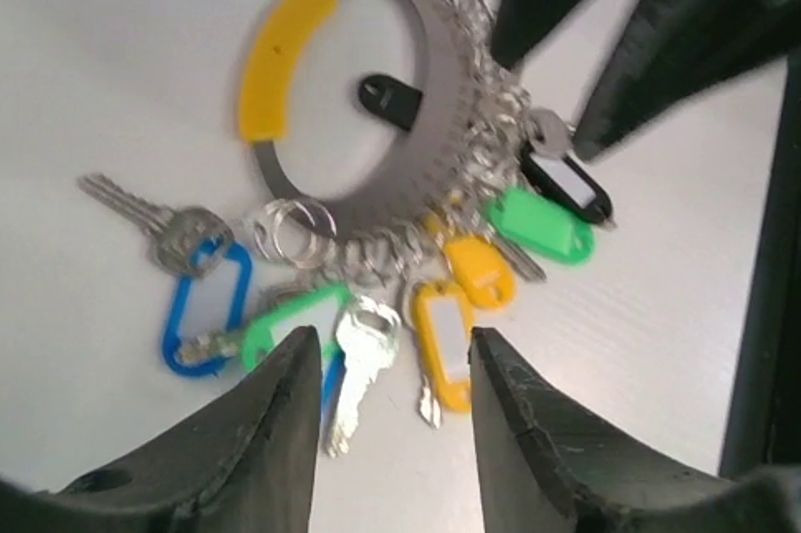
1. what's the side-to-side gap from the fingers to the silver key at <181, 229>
Best guess: 2.9 inches to the left.
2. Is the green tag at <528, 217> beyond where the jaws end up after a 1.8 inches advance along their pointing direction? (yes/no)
yes
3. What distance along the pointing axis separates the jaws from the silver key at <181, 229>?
About 3.2 inches.
